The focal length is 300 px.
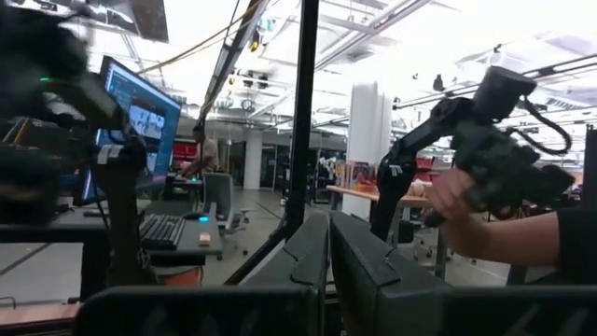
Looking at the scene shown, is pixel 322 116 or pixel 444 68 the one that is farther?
pixel 322 116

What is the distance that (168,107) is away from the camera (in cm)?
137.8

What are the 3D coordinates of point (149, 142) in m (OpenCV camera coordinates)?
(-0.621, -0.118, 1.233)

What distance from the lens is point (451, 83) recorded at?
4.240 meters

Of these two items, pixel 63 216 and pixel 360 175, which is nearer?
pixel 63 216

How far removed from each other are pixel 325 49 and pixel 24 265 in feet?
13.323

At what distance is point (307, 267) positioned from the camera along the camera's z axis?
2.57 inches

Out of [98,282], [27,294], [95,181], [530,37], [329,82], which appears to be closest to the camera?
[95,181]

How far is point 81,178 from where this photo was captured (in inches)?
34.66

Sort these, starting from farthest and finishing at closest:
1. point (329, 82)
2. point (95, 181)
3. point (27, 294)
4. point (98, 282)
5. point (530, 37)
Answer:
point (329, 82) → point (530, 37) → point (27, 294) → point (98, 282) → point (95, 181)

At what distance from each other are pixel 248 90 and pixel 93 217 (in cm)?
438.8

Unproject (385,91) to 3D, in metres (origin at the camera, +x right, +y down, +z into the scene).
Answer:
(1.194, -1.118, 4.264)

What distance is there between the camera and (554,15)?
2930 millimetres

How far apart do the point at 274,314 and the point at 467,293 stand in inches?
0.89

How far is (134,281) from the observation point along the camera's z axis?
0.599 meters

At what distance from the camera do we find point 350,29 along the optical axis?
3.447 m

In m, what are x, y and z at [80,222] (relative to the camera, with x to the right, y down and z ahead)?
(-0.757, 0.177, 1.026)

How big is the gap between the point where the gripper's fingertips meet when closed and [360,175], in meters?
3.918

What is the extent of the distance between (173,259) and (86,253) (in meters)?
0.280

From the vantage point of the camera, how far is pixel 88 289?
99.5 cm

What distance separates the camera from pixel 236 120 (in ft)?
17.124

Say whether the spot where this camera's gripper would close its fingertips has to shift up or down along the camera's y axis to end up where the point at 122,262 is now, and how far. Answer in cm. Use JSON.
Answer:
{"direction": "down", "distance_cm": 15.8}

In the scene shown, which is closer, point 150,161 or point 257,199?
point 150,161

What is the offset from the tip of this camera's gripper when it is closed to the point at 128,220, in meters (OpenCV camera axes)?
(-0.323, 0.071, 0.434)

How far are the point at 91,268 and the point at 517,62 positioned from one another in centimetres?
454.0

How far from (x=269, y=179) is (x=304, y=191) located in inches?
181.66

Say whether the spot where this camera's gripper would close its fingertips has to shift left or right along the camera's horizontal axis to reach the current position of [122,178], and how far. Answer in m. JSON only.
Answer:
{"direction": "left", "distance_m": 0.308}
